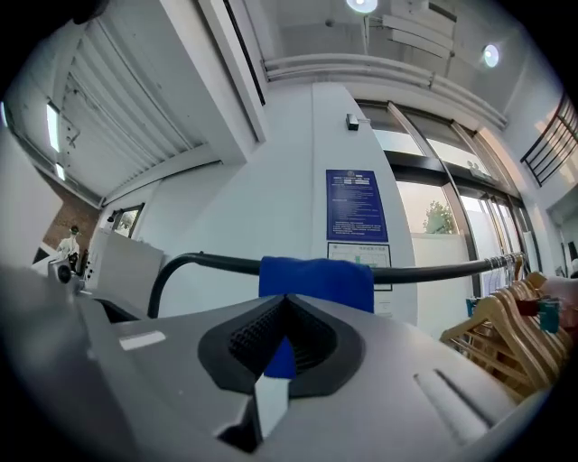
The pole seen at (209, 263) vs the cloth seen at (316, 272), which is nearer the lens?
the cloth
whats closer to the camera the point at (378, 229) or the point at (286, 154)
the point at (378, 229)
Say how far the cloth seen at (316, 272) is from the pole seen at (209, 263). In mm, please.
181 mm
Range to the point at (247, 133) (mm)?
951 mm
